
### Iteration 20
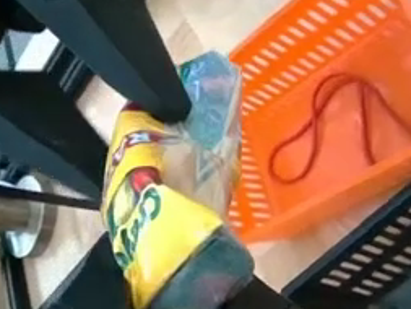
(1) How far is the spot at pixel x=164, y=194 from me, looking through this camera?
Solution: 86 millimeters
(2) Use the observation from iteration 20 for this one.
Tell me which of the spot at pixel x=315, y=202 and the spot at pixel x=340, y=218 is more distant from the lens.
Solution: the spot at pixel x=340, y=218
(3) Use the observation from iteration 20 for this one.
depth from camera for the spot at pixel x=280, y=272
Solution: 348 millimeters

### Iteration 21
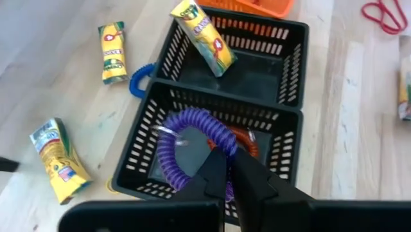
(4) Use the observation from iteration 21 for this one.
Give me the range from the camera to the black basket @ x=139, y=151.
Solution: 207 millimeters
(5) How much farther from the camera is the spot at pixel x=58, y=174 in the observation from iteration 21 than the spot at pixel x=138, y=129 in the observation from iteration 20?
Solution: 100 millimeters

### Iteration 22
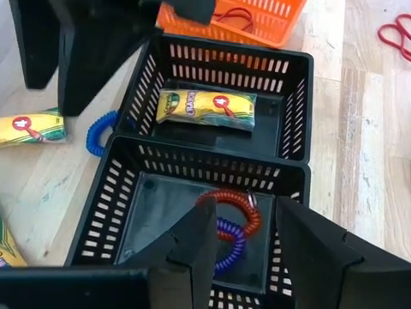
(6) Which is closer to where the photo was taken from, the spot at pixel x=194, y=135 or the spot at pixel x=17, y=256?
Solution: the spot at pixel x=17, y=256
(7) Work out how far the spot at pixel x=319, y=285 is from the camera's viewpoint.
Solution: 68 millimeters

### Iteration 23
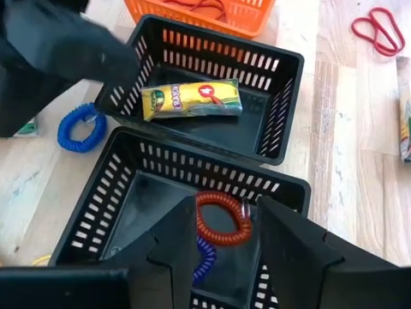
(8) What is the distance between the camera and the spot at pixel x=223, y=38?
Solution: 255 millimeters
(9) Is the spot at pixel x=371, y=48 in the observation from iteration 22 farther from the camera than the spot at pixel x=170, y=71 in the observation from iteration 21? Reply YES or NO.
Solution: YES
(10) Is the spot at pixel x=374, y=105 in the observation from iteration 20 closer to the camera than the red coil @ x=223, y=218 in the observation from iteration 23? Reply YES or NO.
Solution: NO
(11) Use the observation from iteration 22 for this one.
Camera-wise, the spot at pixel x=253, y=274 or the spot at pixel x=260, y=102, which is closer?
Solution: the spot at pixel x=253, y=274
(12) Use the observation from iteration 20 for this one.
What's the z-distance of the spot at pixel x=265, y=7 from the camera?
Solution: 398 millimeters
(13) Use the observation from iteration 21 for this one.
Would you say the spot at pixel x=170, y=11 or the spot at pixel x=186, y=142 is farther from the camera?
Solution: the spot at pixel x=170, y=11
